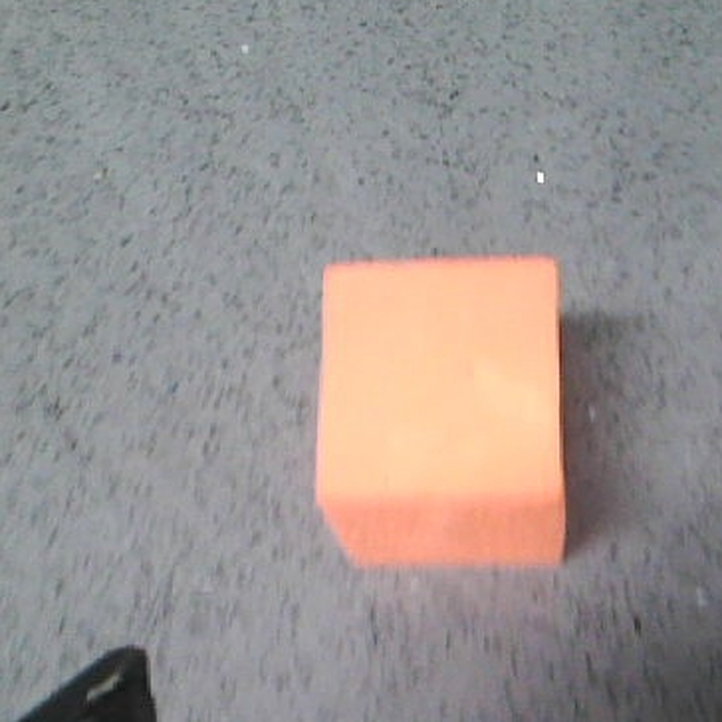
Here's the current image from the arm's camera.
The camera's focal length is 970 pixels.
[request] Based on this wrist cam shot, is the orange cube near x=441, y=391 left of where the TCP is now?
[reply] yep
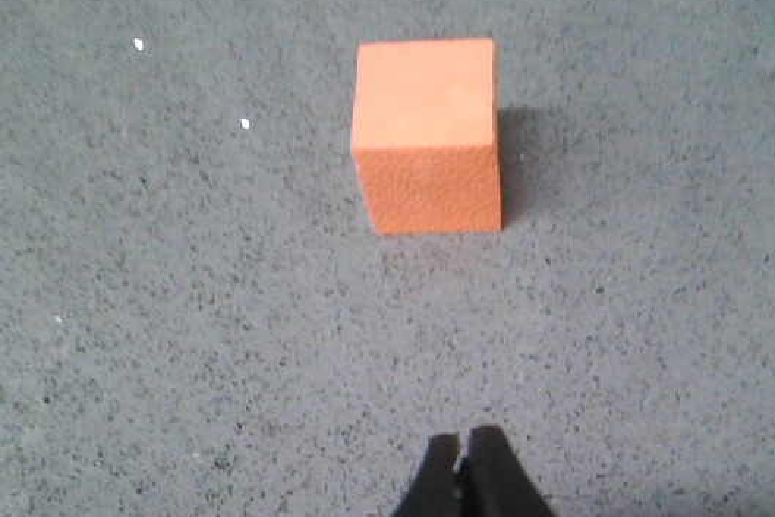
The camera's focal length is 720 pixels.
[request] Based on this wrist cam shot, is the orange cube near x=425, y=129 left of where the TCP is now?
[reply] yep
